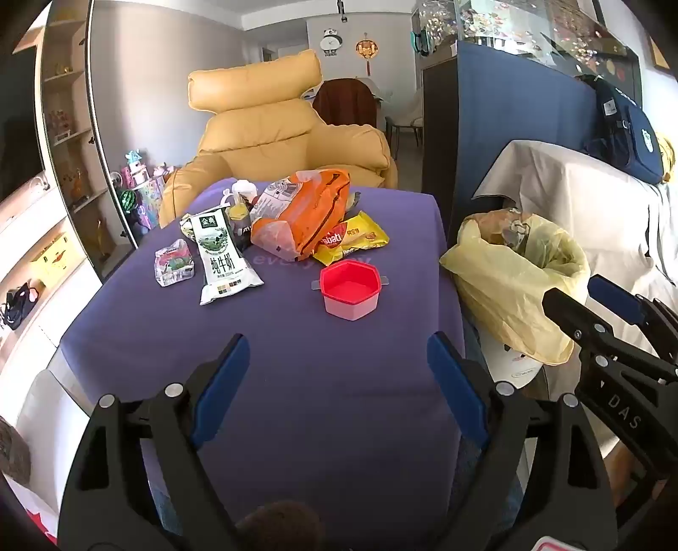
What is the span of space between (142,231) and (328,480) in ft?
7.653

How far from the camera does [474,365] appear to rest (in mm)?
80

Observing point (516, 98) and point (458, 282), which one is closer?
point (458, 282)

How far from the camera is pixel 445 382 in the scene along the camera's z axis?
0.089 metres

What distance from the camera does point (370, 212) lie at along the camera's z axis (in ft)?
1.566

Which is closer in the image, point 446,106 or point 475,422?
point 475,422

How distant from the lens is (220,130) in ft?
3.114

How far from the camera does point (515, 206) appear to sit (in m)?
0.580

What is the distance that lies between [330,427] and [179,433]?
0.164 meters

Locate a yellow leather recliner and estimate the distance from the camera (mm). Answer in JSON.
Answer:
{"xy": [270, 126], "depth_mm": 997}

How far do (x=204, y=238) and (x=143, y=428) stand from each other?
0.322 m

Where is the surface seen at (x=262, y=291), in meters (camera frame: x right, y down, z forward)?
(-0.094, 0.027, 0.319)

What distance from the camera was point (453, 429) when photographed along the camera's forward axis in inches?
6.83

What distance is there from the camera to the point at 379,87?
346.8 cm

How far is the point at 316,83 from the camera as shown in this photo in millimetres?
1028

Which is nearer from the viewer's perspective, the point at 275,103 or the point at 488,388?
the point at 488,388

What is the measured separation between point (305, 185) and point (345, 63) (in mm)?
4408

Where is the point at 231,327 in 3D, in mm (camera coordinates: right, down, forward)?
(-119, 65, 273)
